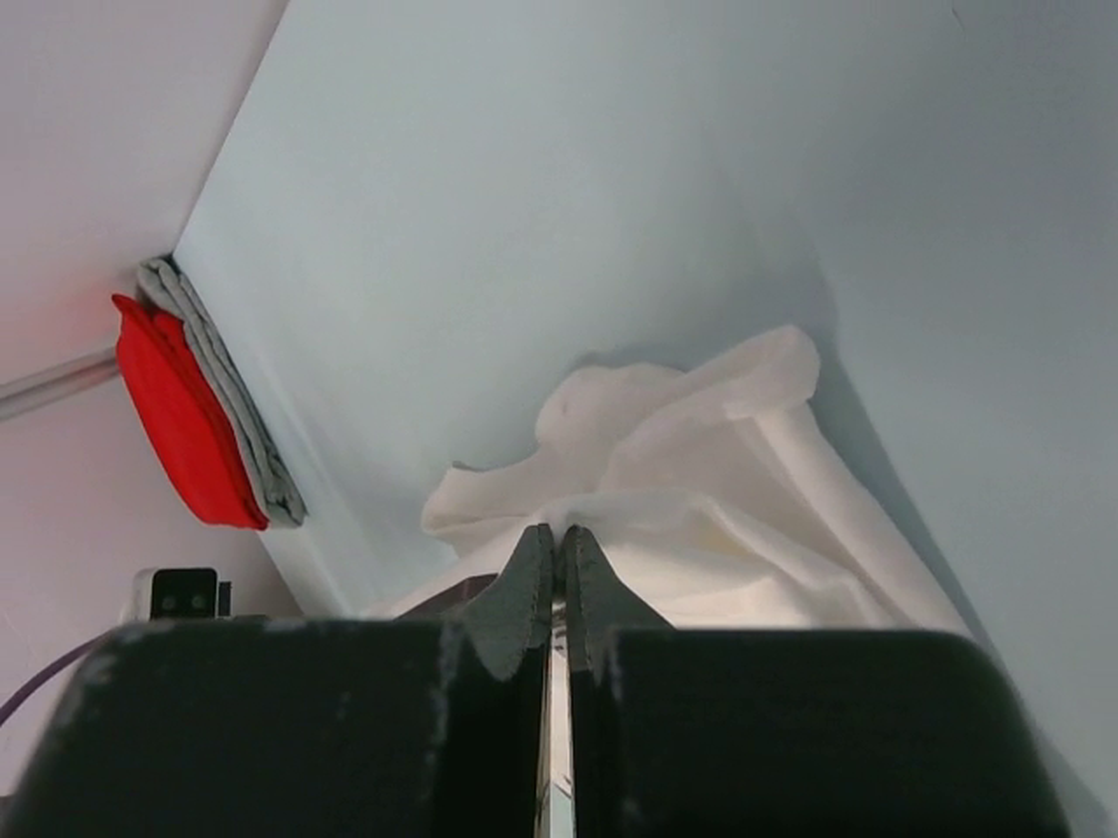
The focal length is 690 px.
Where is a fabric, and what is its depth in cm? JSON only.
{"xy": [165, 287], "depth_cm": 52.3}
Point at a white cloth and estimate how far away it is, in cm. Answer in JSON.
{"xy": [631, 475], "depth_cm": 25.0}
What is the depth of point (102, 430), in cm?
75.4
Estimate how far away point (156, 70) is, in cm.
30.3
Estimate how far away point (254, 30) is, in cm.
31.0
